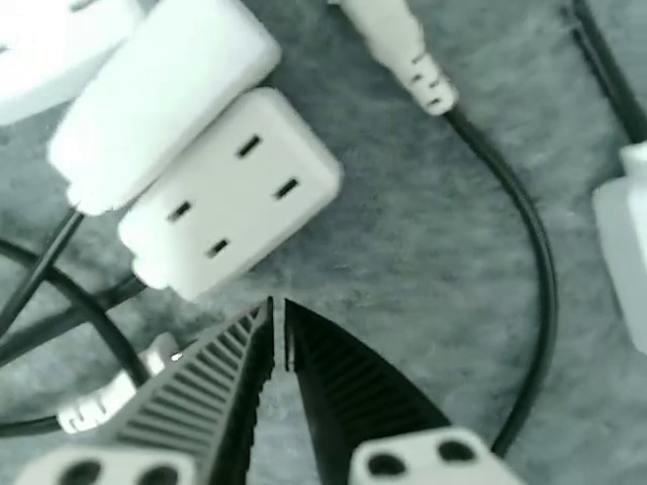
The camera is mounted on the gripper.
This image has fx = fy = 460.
the outlet, width -> 2.8 cm
Please, the length of the outlet? -> 5.0 cm
How far from the camera would you say the loose plug is? -> 9.2 cm
What depth would a depth sensor at the camera report for the outlet? -> 9.5 cm
